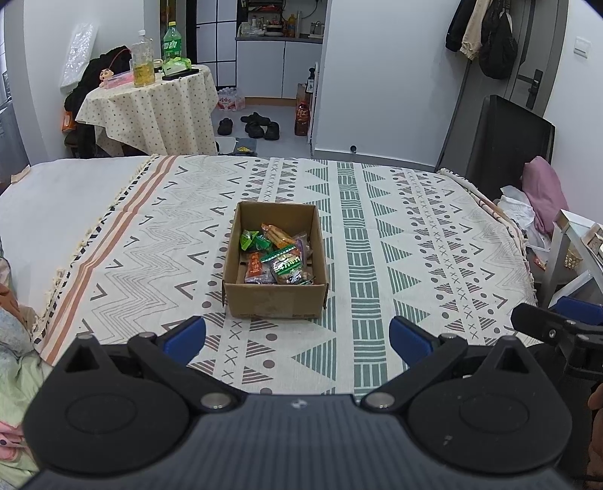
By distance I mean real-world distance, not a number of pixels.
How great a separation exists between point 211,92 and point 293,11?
227.1 centimetres

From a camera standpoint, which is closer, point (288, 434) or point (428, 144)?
point (288, 434)

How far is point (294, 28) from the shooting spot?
7.562ft

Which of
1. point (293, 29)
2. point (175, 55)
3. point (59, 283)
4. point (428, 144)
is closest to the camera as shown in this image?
point (59, 283)

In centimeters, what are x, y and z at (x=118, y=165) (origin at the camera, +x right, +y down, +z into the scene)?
(-62.1, -29.5, 79.2)

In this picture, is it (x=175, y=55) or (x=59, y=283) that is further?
(x=175, y=55)

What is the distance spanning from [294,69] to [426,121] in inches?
58.53

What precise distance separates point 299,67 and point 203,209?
7.784 feet

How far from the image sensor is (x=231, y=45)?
8.079 feet

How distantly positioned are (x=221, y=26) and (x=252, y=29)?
0.531 metres

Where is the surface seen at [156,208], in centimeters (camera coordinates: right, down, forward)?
(-36.2, -10.9, 65.1)

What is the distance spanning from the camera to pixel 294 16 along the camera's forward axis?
2220mm

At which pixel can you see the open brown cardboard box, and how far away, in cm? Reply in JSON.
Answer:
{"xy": [274, 298], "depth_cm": 39.9}

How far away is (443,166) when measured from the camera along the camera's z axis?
170.7 centimetres

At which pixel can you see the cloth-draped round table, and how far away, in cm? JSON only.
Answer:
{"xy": [151, 109], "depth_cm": 79.6}

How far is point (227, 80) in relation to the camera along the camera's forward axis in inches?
109.38

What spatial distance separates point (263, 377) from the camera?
0.387m

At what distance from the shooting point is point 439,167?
176.3cm

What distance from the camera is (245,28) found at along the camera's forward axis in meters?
2.144

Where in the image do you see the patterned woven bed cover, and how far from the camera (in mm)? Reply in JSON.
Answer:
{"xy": [396, 241], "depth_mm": 615}
